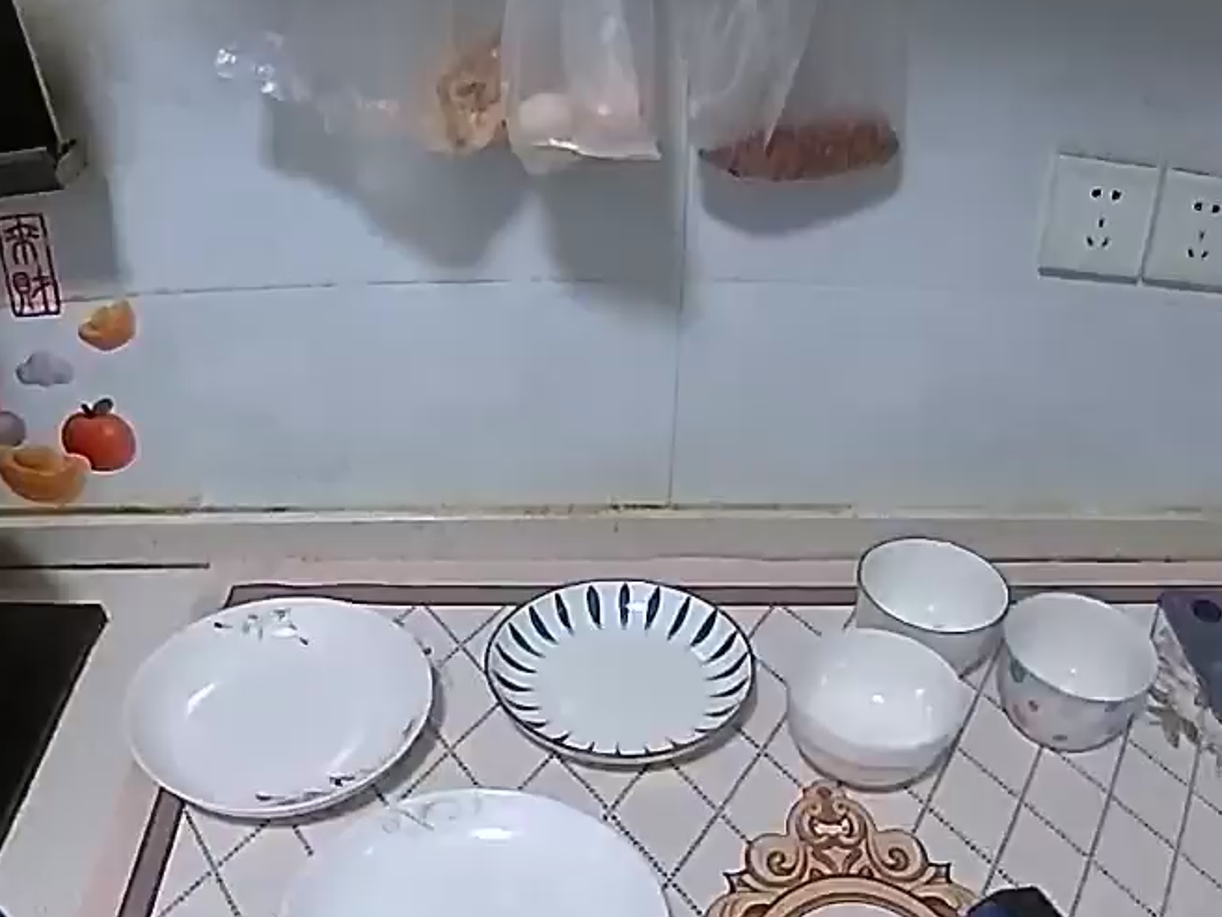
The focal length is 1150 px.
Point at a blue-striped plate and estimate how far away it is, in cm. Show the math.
Location: (623, 668)
Opposite edges: (487, 675), (753, 675)
Span in pixels = 753 - 487 = 266 px
True span ≈ 18.0 cm
Distance = focal length · true span / span in pixels = 1150 · 18.0 / 266 = 77.8 cm
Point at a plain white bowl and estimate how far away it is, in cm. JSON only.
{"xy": [878, 711], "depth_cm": 67.9}
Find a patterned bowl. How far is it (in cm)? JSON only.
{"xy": [1077, 668], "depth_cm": 69.9}
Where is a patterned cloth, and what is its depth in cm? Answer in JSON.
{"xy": [1215, 916], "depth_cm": 56.5}
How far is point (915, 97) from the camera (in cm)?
66.2
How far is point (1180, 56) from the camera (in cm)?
61.8
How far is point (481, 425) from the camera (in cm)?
83.3
